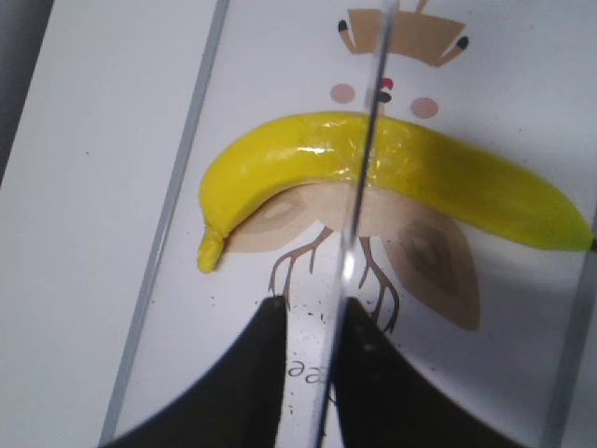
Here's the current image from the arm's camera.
Camera distance of the banana located at 392,182, in cm?
20.4 cm
What's the z-distance of pixel 523,127 from the camera, in cm?
20.9 cm
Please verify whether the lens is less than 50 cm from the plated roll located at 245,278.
I can't spot any plated roll.
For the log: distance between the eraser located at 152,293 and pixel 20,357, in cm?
This image doesn't seem to have an eraser in it.
From this vantage point, how far off is pixel 470,284, in cm?
21.3 cm
